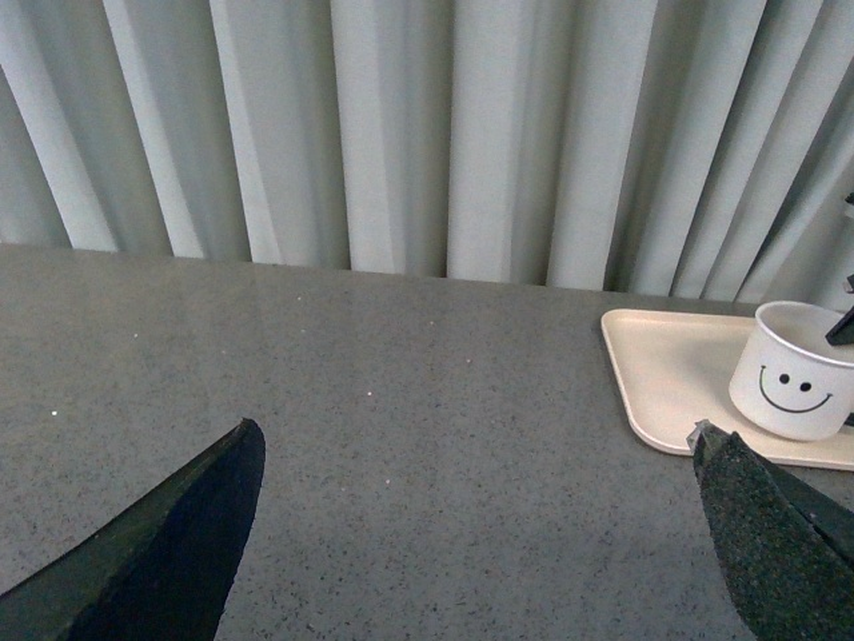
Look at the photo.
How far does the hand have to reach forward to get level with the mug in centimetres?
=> Approximately 26.0 cm.
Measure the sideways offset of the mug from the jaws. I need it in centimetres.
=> 27.9 cm right.
